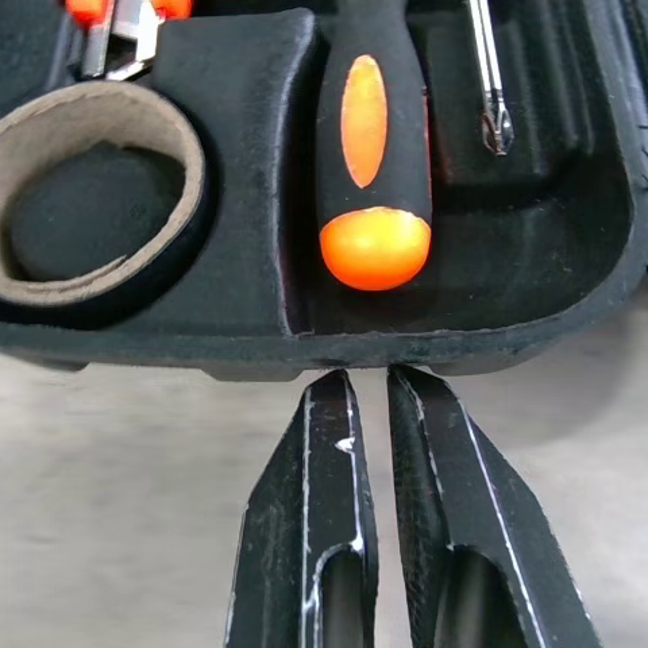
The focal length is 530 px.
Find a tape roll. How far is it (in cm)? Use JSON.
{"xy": [83, 203], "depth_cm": 13.2}
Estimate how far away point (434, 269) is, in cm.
13.1
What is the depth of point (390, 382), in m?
0.097
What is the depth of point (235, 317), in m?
0.112
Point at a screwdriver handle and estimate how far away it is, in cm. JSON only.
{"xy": [374, 203], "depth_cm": 11.5}
